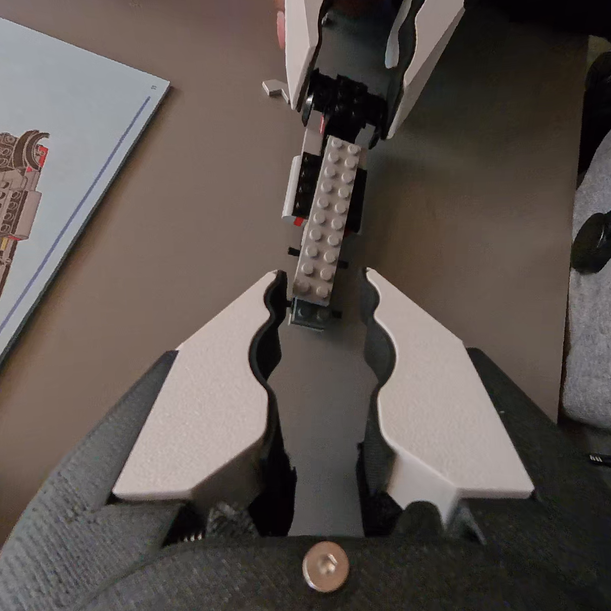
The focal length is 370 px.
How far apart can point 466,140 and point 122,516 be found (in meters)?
0.257

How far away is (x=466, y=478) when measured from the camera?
0.063 metres

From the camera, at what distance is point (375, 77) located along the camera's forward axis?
238mm

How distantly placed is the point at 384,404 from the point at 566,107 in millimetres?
308

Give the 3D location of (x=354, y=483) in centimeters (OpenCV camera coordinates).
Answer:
(2.1, 7.1, 14.6)

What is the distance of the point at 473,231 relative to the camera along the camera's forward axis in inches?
8.13

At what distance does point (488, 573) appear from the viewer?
0.047 meters

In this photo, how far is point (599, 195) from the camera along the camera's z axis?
21.2cm

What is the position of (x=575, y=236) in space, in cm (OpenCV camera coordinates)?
(16.4, -4.2, 21.8)

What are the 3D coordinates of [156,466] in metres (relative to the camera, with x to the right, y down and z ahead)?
(-0.026, 0.029, 0.068)

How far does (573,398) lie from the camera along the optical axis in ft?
0.574

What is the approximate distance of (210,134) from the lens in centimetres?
19.7

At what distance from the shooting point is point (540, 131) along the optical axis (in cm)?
25.2

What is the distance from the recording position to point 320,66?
0.232 metres
